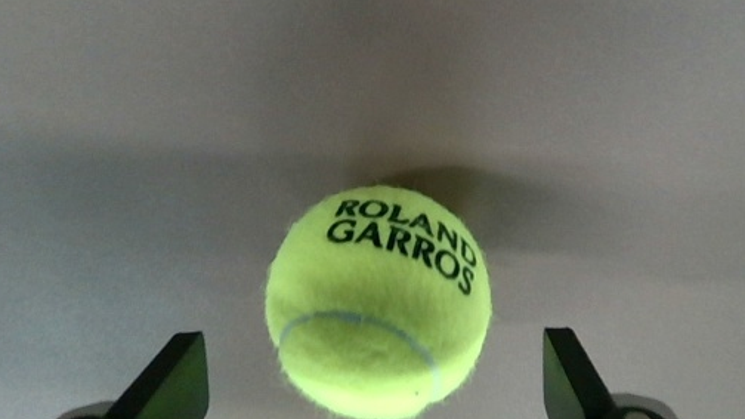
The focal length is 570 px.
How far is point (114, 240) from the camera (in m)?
0.218
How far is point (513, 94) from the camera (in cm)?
17.2
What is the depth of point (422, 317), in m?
0.145
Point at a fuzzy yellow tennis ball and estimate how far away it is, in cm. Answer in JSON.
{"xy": [377, 295], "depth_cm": 14.4}
